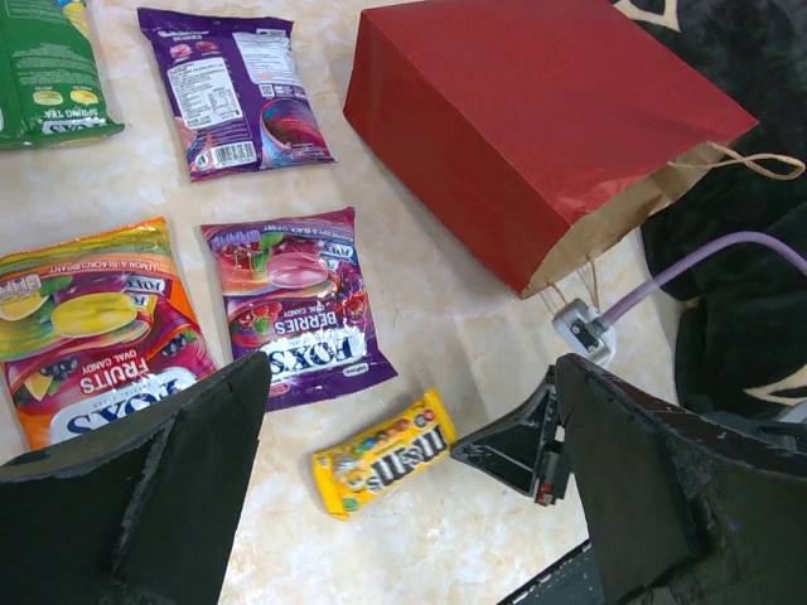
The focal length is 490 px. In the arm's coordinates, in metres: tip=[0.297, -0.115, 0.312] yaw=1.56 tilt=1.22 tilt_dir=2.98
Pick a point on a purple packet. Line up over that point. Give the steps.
Purple packet: at (245, 119)
Where the gripper would land: (277, 430)
Offset right in the image ≈ -0.057 m
Offset up in the image ≈ 0.260 m
Image right, in the arm's axes = (cos(yaw), sin(yaw)) = (cos(1.56), sin(1.56)) = (0.011, 1.000)
Image up, in the arm's axes = (-sin(yaw), cos(yaw)) = (-1.000, 0.011)
Move = offset right × image right + offset up × image up = -0.057 × (0.011, 1.000) + 0.260 × (-1.000, 0.011) = (-0.261, -0.054) m
New position = tip + move = (0.297, -0.115) + (-0.261, -0.054) = (0.036, -0.169) m
Distance to move = √((-0.261)² + (-0.054)²) = 0.267 m
Lined up before moving (within 0.02 m)? 0.267 ≥ 0.02, so no
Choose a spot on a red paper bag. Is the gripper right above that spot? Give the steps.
Red paper bag: at (534, 119)
Where the gripper would land: (277, 430)
Offset right in the image ≈ 0.161 m
Offset up in the image ≈ 0.241 m
Image right, in the arm's axes = (cos(yaw), sin(yaw)) = (cos(1.56), sin(1.56)) = (0.011, 1.000)
Image up, in the arm's axes = (-sin(yaw), cos(yaw)) = (-1.000, 0.011)
Move = offset right × image right + offset up × image up = 0.161 × (0.011, 1.000) + 0.241 × (-1.000, 0.011) = (-0.239, 0.164) m
New position = tip + move = (0.297, -0.115) + (-0.239, 0.164) = (0.058, 0.049) m
Distance to move = √((-0.239)² + 0.164²) = 0.290 m
Lined up (within 0.02 m)? 0.290 ≥ 0.02, so no
